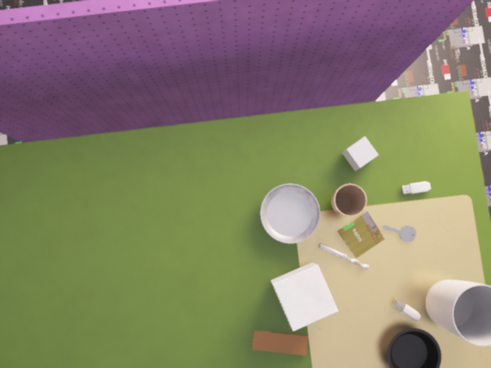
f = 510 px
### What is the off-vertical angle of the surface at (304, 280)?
around 90°

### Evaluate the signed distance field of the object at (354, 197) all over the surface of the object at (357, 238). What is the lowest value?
around 1.6 cm

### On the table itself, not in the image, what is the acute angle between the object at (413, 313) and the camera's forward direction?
around 57°

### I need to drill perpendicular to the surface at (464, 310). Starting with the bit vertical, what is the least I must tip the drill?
around 0°

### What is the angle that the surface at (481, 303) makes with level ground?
around 87°

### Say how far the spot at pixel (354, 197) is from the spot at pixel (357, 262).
around 9.9 cm

